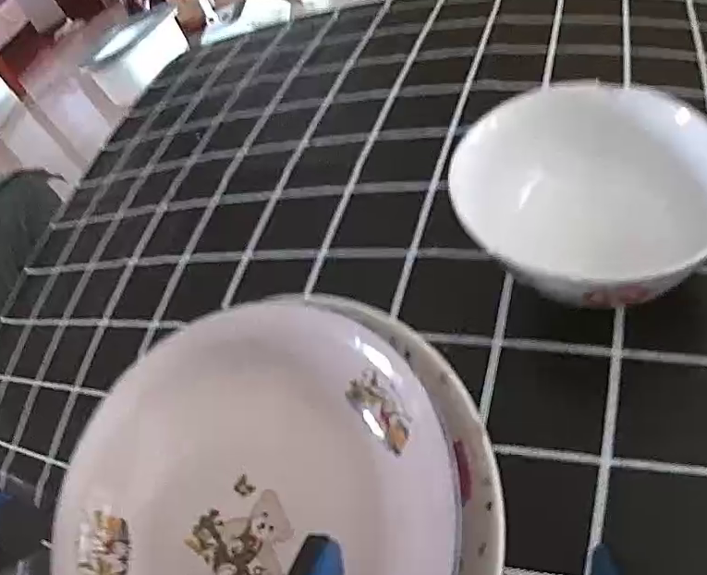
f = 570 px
The depth gap between pixel (565, 70) and the farther pixel (55, 42) is 279.0cm.
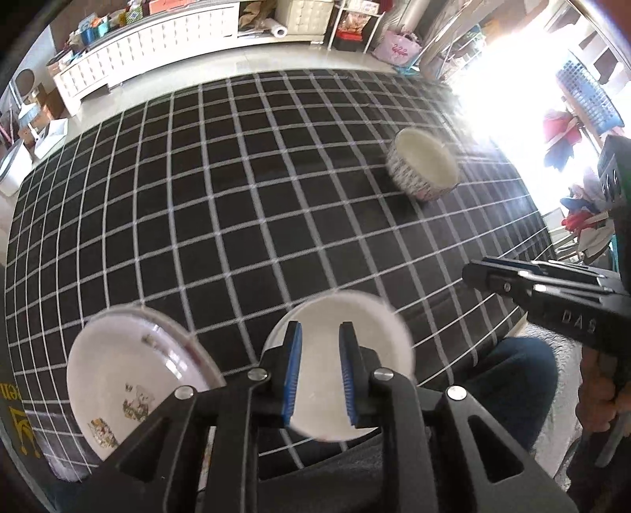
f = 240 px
The depth gap between pixel (395, 390) and the farther pixel (196, 246) is 16.7cm.
